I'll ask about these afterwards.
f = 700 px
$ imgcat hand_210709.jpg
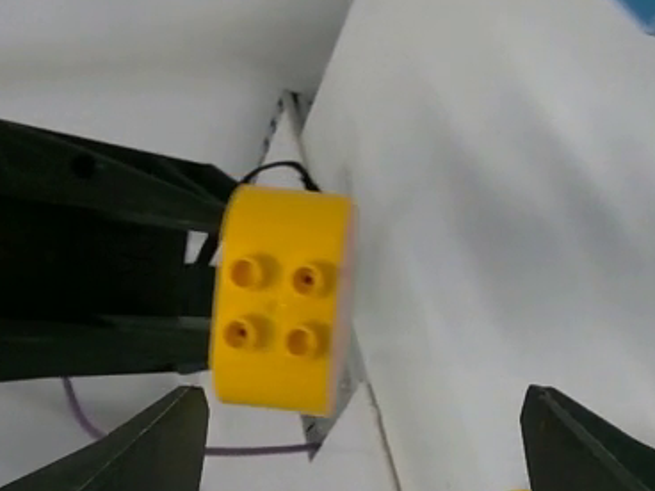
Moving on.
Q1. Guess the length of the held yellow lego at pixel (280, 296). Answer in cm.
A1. 5.6

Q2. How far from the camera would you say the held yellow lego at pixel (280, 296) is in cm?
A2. 17.5

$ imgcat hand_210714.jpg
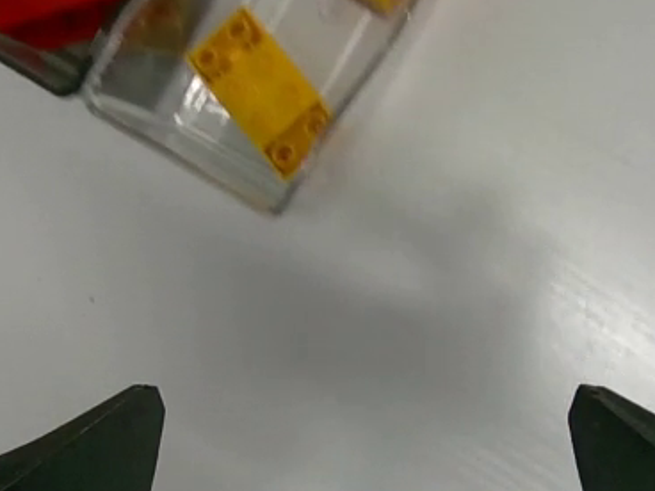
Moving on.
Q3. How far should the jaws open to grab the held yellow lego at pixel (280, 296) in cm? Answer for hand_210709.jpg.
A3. 3.5

